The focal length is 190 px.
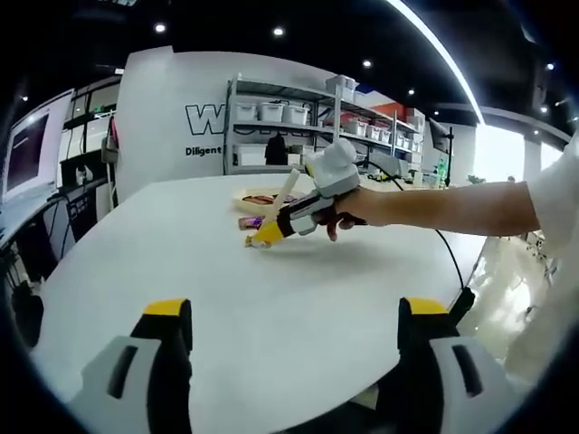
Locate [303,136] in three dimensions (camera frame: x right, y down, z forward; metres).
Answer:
(0.168, -1.295, 2.870)

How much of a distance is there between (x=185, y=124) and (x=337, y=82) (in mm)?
2340

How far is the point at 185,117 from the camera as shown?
2048 mm

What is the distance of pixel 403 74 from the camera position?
8.353 ft

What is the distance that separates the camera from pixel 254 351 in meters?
0.142

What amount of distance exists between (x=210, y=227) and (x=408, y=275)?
1.322 feet

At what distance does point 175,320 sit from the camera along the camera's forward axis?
0.242ft

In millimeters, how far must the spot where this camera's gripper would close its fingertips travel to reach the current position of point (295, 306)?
95

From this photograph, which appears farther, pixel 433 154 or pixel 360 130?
pixel 433 154

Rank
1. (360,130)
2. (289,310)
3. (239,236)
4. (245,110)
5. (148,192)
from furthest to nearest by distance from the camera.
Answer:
(360,130), (245,110), (148,192), (239,236), (289,310)

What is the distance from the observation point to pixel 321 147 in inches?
118.14

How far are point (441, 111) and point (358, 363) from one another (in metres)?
6.183

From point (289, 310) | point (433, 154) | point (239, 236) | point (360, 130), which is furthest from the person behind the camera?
point (433, 154)

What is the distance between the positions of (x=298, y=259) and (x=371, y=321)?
15.4 centimetres

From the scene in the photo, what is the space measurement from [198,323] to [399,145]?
4.354 m

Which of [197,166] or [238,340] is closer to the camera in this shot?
[238,340]

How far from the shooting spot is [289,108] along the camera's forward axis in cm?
213.8

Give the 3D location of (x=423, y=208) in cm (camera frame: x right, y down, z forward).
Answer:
(20.7, -1.5, 25.1)

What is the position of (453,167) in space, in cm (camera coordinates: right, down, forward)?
(430.6, -134.2, 362.8)

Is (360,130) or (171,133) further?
(360,130)

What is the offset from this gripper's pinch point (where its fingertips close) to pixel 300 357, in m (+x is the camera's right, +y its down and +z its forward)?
(0.010, 0.076, 0.015)

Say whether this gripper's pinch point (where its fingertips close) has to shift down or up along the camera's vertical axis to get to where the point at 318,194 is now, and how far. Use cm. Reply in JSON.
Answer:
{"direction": "up", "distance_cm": 8.7}

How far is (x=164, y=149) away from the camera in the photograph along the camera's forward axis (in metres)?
2.038

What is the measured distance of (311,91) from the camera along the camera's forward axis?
2.249 metres

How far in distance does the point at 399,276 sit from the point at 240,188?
2.245 ft

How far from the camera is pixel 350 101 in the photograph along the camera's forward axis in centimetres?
250.2

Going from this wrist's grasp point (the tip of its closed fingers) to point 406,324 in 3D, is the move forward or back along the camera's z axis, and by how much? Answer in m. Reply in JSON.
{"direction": "back", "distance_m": 0.049}
